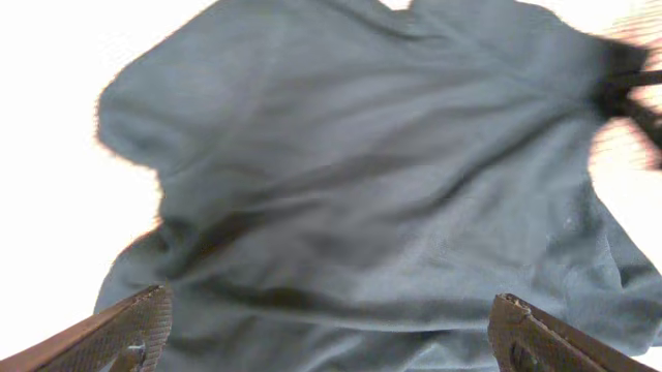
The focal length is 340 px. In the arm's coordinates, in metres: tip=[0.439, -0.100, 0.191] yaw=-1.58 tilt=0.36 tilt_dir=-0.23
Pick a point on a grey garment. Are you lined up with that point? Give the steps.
Grey garment: at (362, 134)
Where the gripper would land: (311, 203)
Offset right in the picture ≈ 0.042 m
Offset up in the picture ≈ 0.058 m
Picture right, in the arm's axes = (cos(yaw), sin(yaw)) = (cos(-1.58), sin(-1.58)) = (-0.009, -1.000)
Picture up, in the arm's axes = (-sin(yaw), cos(yaw)) = (1.000, -0.009)
Move = offset right * picture right + offset up * picture up = 0.042 * (-0.009, -1.000) + 0.058 * (1.000, -0.009) = (0.058, -0.043) m
Target = tip + move = (0.439, -0.100) + (0.058, -0.043) = (0.497, -0.143) m
Length of the move = sqrt(0.058^2 + (-0.043)^2) = 0.072 m
Lined up (within 0.02 m)? 0.072 >= 0.02, so no
